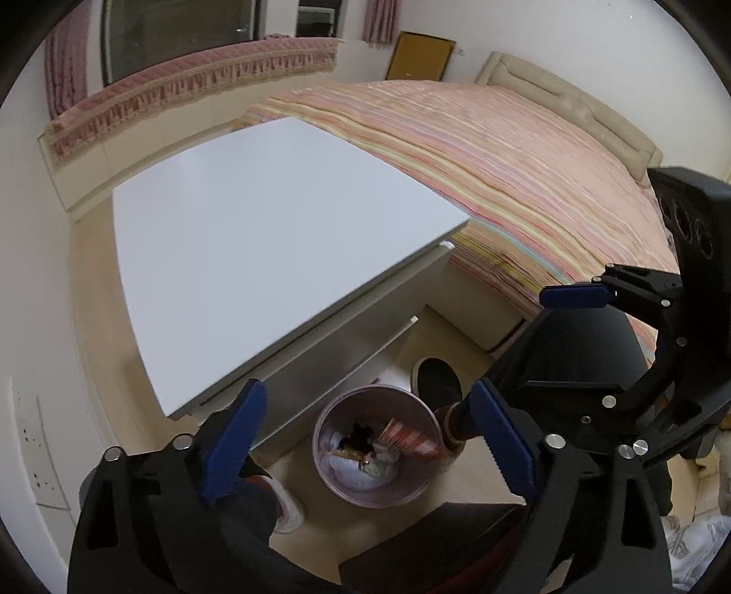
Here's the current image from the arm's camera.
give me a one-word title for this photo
Bedside
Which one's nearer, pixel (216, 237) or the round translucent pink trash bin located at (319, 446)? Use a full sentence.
Comparing pixel (216, 237) with the round translucent pink trash bin located at (319, 446), the nearer to the camera is pixel (216, 237).
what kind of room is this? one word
Bedroom
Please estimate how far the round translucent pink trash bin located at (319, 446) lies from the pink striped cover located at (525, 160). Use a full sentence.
The 3D distance between the round translucent pink trash bin located at (319, 446) and the pink striped cover located at (525, 160) comes to 88.9 centimetres.
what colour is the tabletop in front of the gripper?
The tabletop is white.
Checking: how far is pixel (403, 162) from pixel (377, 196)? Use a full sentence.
The segment joining pixel (403, 162) and pixel (377, 196) has a length of 32.5 centimetres.
